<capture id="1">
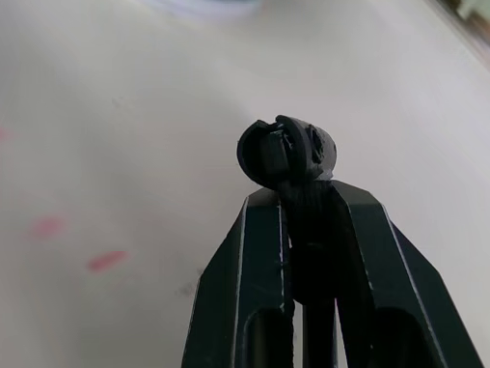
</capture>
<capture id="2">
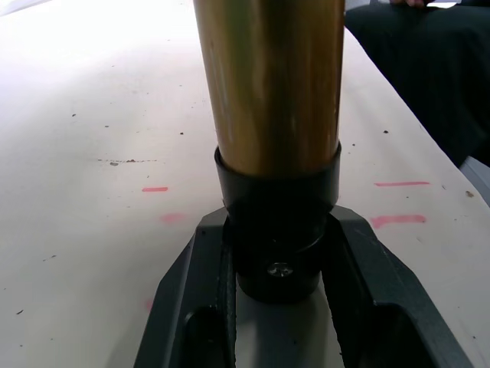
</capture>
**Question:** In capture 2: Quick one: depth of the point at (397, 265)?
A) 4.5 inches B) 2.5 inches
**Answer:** B

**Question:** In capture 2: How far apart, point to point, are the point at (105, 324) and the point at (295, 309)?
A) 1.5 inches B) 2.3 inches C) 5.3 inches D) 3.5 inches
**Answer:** B

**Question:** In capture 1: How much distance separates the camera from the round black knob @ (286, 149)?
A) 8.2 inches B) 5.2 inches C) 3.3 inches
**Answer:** C

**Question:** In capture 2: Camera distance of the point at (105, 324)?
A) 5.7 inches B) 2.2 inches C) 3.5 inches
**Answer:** C

